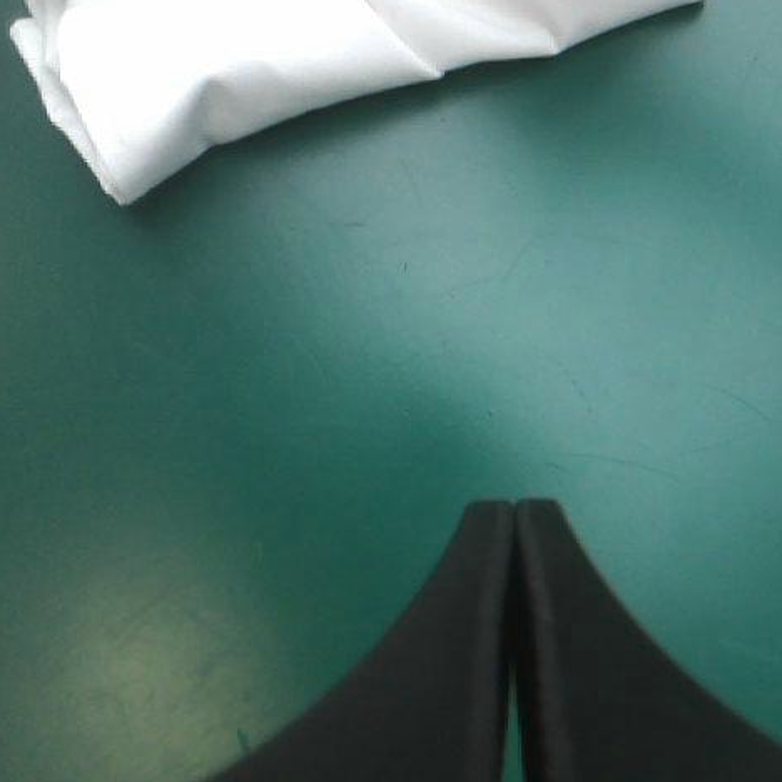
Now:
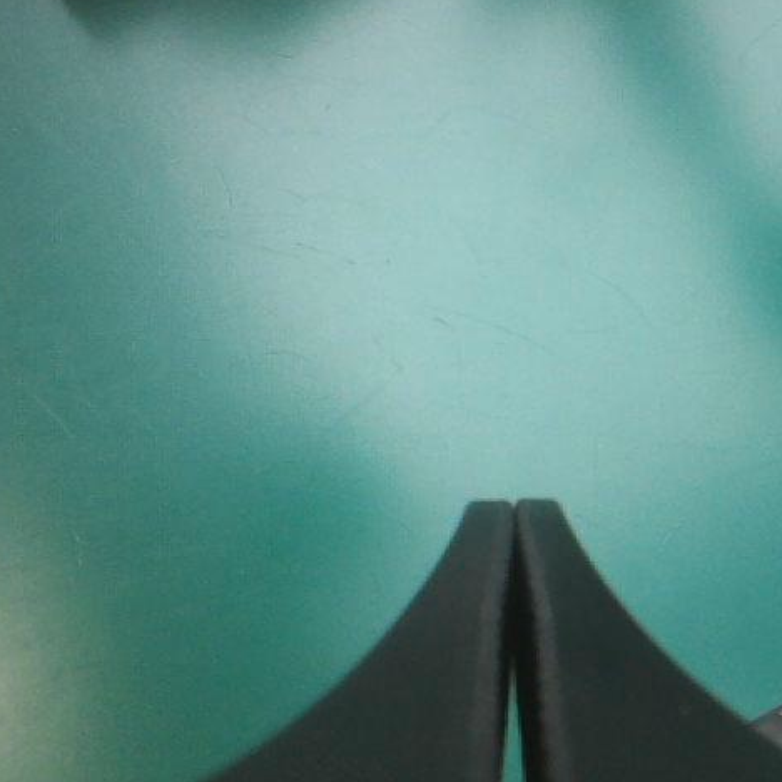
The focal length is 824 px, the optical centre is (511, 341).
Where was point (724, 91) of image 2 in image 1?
out of view
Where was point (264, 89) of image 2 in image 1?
[345, 266]
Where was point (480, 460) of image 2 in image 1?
hidden
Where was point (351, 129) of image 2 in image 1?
[435, 287]
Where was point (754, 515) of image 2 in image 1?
out of view
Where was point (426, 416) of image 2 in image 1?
hidden
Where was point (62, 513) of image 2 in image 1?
[233, 715]
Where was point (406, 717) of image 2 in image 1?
on the gripper
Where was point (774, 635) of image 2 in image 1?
out of view
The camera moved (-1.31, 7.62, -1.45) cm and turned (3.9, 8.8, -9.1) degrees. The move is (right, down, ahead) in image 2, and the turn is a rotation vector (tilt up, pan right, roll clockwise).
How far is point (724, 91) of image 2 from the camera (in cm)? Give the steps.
Match in image 1: out of view, so can't triangulate
Depth: about 36.6 cm
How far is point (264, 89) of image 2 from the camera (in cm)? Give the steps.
Match in image 1: (345, 266)
Lens distortion: small
Corrected for the turn = (345, 266) rotated by (-3.9, -8.8, 9.1) degrees = (220, 284)
Shift in y = 284 - 89 = 195 px
Pixels from centre = 284 - 341 = -57 px
Depth = (focal length * move down - pixels from centre * move ahead) / shift = (824 * 7.62 - (-57) * (-1.45)) / 195 = (6278.88 - 82.65) / 195 = 6196.23 / 195 = 31.8 cm
